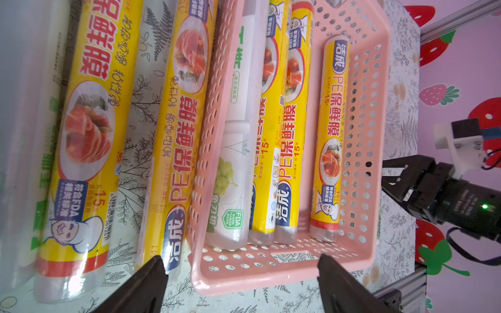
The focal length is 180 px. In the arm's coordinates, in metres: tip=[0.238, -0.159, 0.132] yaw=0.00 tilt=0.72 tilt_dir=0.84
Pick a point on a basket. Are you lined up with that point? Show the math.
Basket: pixel (225, 272)
Where the gripper would land if lowered vertically: (200, 221)
Error right in the image ≈ 0.010 m
Error up in the image ≈ -0.031 m
Image right, in the arm's axes = (cos(yaw), sin(yaw)) = (cos(0.00), sin(0.00)) = (1.000, 0.000)
Image up, in the arm's axes = (-sin(yaw), cos(yaw)) = (0.000, 1.000)
Move = error right × image right + error up × image up = 0.010 × (1.000, 0.000) + (-0.031) × (0.000, 1.000) = (0.010, -0.031) m
Goal = tip + move = (0.238, -0.159) + (0.010, -0.031) = (0.248, -0.190) m
Length of the move = √(0.010² + (-0.031)²) = 0.033 m
Lined up (within 0.02 m)? 0.033 ≥ 0.02, so no
